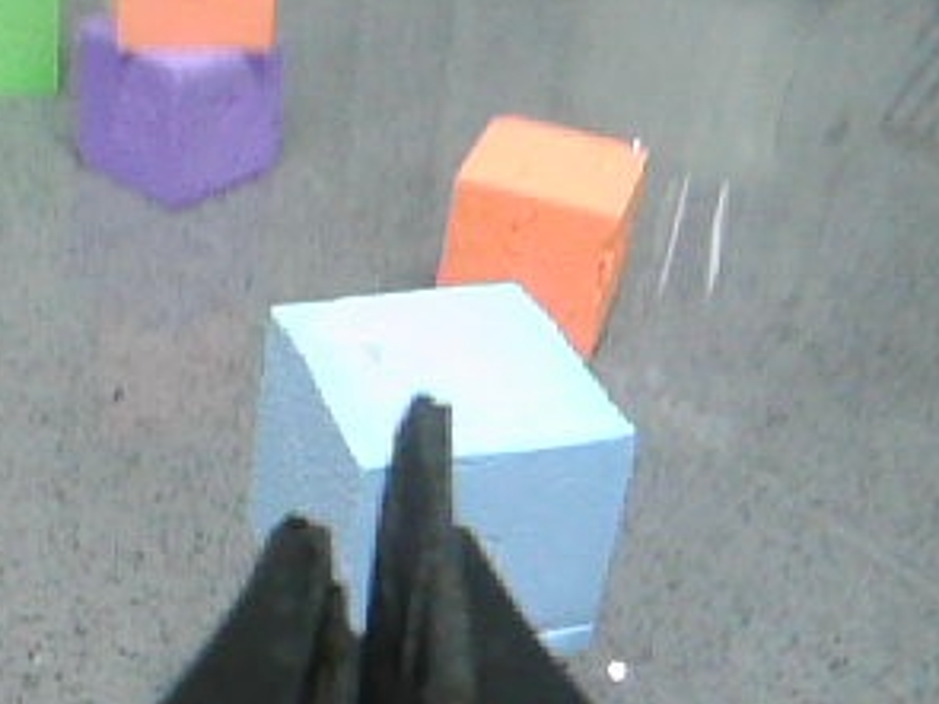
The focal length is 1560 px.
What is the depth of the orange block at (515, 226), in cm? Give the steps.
Real size ≈ 6.1 cm
Opposite edges: (452, 213), (626, 251)
Apparent size = √((626 - 452)² + (251 - 213)²) = 178 px
Depth = focal length · real size / apparent size = 1560 · 6.1 / 178 = 53.5 cm
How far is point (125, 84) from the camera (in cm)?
60.4
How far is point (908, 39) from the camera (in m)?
0.890
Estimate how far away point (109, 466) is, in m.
0.472
